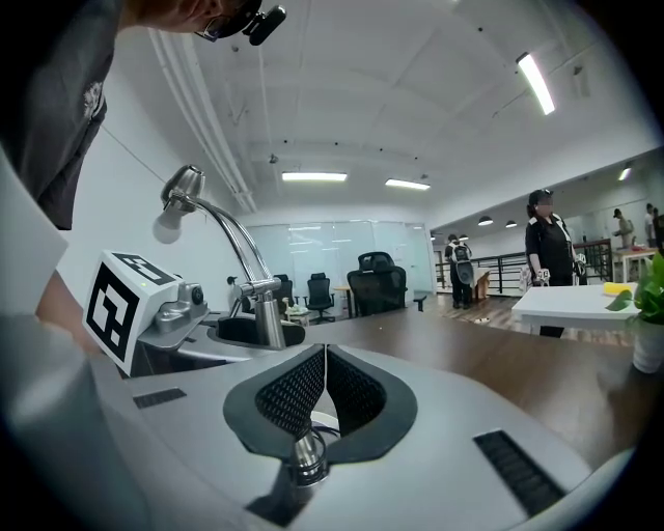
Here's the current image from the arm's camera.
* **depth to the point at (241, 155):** 7.1 feet
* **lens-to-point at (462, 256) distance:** 8.0 feet
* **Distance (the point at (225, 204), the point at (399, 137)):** 13.1 feet
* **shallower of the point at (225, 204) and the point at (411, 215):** the point at (225, 204)
